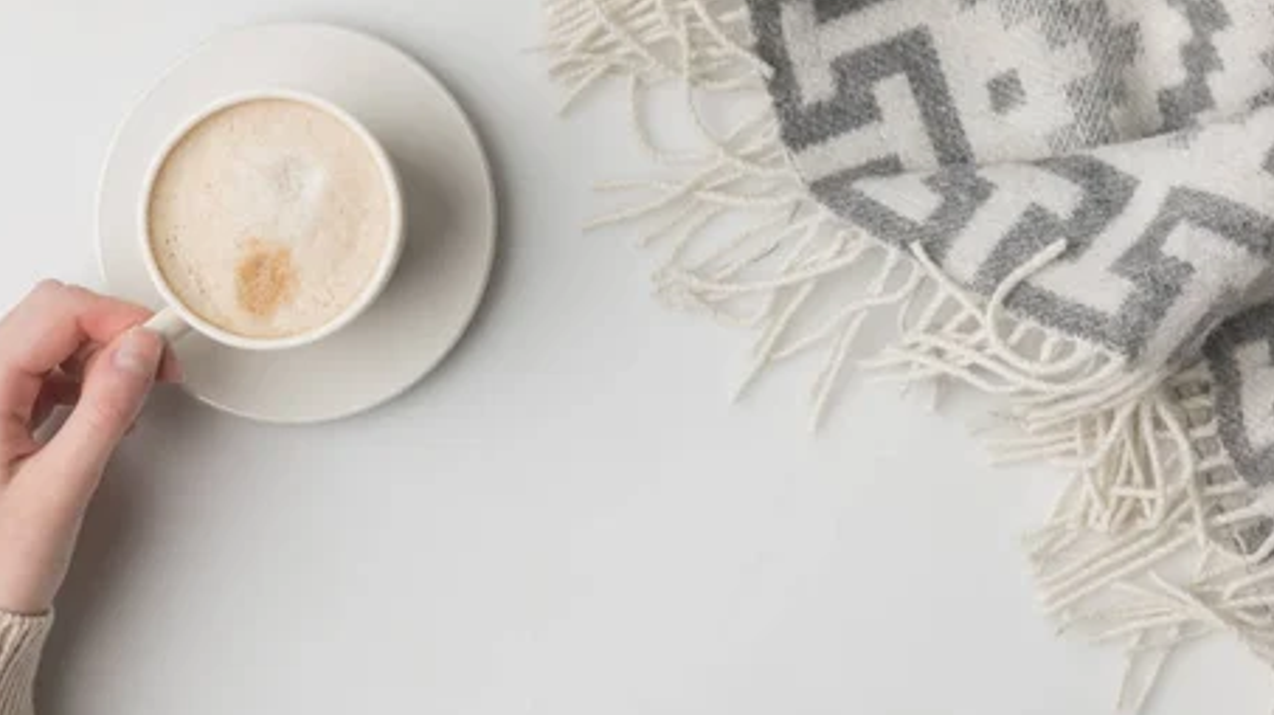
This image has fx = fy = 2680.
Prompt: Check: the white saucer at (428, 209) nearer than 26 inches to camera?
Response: No

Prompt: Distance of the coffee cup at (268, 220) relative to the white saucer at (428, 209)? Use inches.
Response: 3.0

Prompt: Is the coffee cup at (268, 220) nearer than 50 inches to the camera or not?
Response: Yes

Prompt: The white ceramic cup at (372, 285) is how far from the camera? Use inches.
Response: 37.2

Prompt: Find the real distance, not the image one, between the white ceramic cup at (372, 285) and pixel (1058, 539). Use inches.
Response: 11.1

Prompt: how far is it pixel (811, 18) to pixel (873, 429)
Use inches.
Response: 6.2

